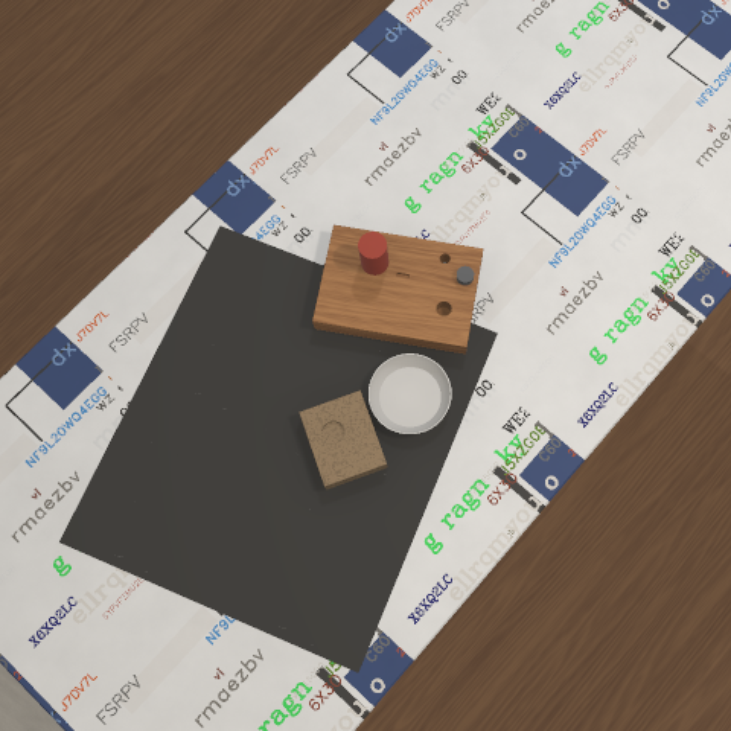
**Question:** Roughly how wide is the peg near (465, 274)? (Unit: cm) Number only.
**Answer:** 2

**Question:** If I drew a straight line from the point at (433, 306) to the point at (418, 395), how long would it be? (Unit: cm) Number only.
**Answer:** 10

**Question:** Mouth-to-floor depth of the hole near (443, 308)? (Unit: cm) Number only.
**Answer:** 2

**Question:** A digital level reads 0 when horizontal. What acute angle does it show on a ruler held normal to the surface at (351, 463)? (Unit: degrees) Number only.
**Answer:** 90

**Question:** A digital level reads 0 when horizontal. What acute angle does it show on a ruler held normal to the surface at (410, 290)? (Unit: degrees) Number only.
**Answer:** 90

